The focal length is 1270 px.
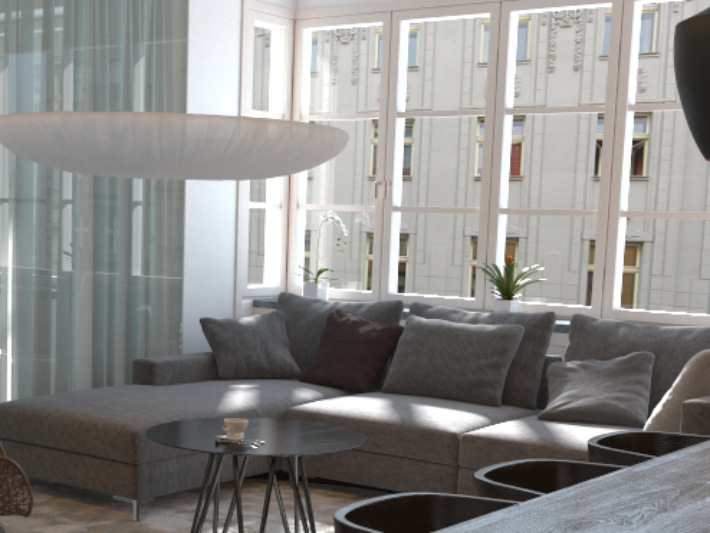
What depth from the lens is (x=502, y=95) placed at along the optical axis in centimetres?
706

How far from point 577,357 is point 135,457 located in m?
2.17

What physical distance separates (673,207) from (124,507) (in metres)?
58.7

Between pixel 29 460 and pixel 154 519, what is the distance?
720 millimetres

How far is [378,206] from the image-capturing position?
296 inches

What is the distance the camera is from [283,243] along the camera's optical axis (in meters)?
7.85

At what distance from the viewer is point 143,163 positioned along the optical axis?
4.77 metres

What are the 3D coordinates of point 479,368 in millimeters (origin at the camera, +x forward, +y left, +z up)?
(6162, -598, -495)

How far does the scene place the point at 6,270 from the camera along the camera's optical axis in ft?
19.9

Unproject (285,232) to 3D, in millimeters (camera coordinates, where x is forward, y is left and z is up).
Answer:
(7861, 430, 206)

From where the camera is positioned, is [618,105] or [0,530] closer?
[0,530]

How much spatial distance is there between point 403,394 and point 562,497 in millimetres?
3499

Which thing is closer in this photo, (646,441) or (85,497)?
(646,441)

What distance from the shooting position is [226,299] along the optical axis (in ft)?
24.4

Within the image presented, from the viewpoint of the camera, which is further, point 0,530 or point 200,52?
point 200,52

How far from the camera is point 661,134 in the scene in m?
62.4

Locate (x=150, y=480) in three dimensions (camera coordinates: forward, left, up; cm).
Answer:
(528, 87, -90)

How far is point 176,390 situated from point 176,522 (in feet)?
3.53

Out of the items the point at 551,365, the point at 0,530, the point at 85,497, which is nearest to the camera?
the point at 0,530

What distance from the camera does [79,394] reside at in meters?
5.93

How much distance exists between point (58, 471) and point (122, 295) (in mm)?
1452

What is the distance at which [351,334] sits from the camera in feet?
21.8

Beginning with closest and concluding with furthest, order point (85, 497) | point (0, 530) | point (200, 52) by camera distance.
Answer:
point (0, 530), point (85, 497), point (200, 52)
